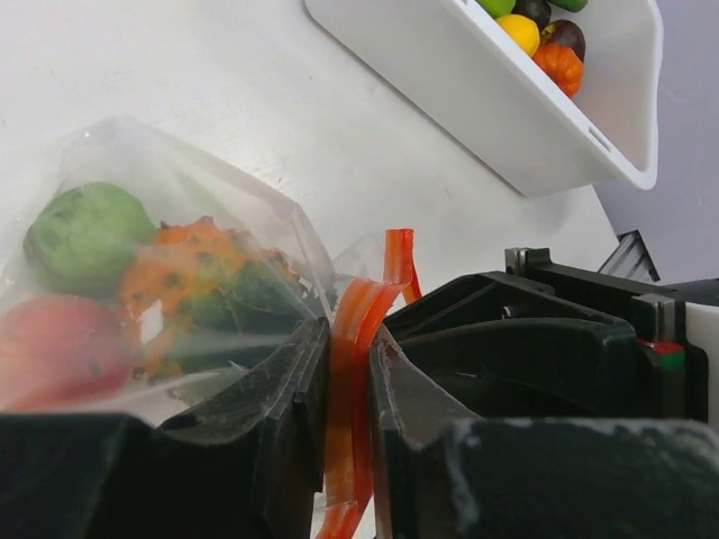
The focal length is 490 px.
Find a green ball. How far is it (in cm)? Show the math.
Pixel: (88, 233)
Edge pixels: (51, 290), (121, 188)
Span in pixels = √((121 - 51)² + (290 - 188)²) = 124 px
Actual span ≈ 8.4 cm
Distance from the camera = focal length · actual span / span in pixels = 490 · 8.4 / 124 = 33.2 cm
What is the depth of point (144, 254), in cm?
31.9
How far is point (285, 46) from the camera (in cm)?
45.7
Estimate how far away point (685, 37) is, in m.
0.632
